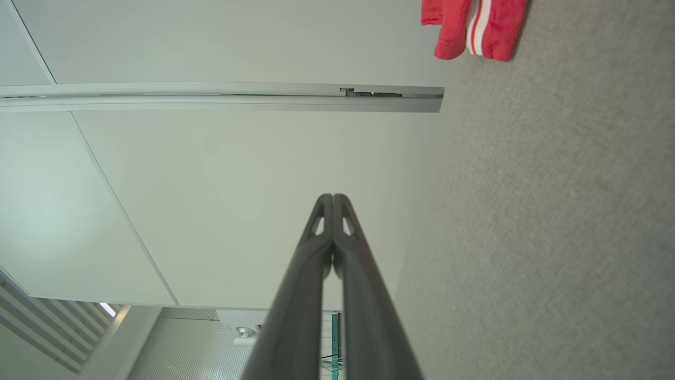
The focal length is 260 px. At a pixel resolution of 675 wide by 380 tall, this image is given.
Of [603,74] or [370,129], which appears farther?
[370,129]

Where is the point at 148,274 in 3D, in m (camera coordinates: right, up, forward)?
(-0.791, -0.369, 1.079)

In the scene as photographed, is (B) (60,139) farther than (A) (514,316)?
Yes

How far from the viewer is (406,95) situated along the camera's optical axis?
658 mm

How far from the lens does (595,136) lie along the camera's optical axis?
13.3 centimetres

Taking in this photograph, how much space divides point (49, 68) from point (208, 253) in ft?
2.359

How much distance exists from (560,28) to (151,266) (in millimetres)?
1337

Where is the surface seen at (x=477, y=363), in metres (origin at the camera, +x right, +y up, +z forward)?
(0.137, -0.169, 0.242)

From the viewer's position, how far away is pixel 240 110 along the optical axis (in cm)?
68.0

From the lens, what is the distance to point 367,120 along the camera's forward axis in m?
0.692

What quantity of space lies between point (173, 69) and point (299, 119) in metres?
0.325

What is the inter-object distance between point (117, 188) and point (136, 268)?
43.1 centimetres

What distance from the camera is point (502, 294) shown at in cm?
20.7

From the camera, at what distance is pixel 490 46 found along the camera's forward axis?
0.670 feet

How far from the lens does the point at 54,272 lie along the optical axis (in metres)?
1.043

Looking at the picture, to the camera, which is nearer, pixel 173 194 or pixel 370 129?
pixel 370 129

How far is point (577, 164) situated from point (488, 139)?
0.094 metres

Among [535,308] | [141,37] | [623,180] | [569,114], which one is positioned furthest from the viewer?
[141,37]

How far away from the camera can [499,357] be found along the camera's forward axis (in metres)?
0.211

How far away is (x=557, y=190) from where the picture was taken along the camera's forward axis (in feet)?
0.515

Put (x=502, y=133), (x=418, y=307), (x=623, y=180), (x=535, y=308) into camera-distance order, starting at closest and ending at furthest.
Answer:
(x=623, y=180) < (x=535, y=308) < (x=502, y=133) < (x=418, y=307)

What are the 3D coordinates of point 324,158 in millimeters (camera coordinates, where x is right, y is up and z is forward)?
(-32, 88, 760)

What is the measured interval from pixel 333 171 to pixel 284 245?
0.380m
